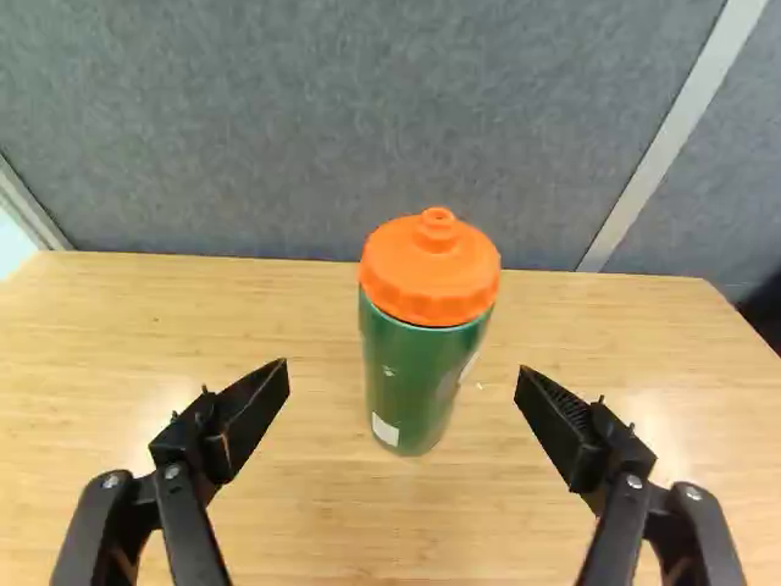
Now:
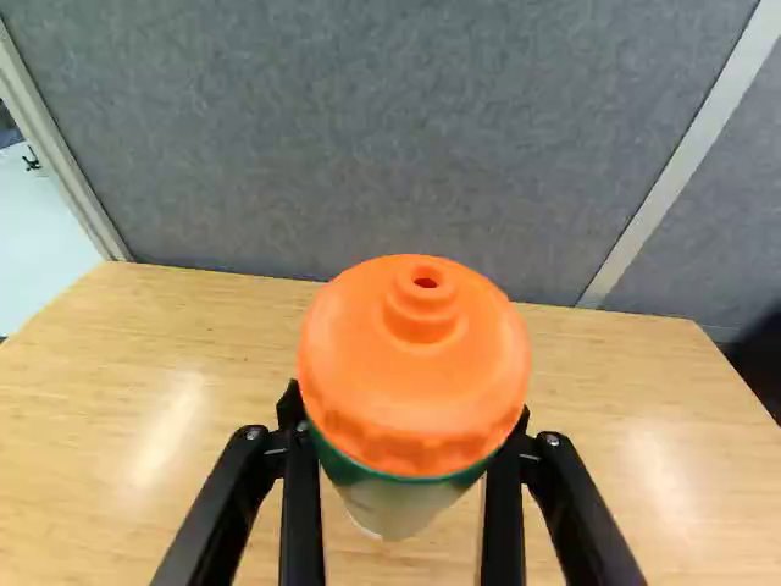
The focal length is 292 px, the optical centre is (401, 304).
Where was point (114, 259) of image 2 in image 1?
[50, 249]
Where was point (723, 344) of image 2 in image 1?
[735, 304]
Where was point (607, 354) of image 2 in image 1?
[614, 320]
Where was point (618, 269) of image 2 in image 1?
[623, 224]
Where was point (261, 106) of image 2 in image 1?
[186, 41]
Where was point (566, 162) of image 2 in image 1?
[564, 93]
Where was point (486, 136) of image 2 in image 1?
[466, 62]
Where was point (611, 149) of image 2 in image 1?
[617, 74]
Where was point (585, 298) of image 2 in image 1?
[587, 260]
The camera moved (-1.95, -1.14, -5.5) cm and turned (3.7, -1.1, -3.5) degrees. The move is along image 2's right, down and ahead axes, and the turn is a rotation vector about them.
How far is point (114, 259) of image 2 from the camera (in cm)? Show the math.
Same point in image 1: (50, 249)
Lens distortion: too large to triangulate
Depth ≈ 50.1 cm
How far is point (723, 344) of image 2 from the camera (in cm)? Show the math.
Same point in image 1: (735, 304)
Lens distortion: too large to triangulate
Depth ≈ 57.2 cm
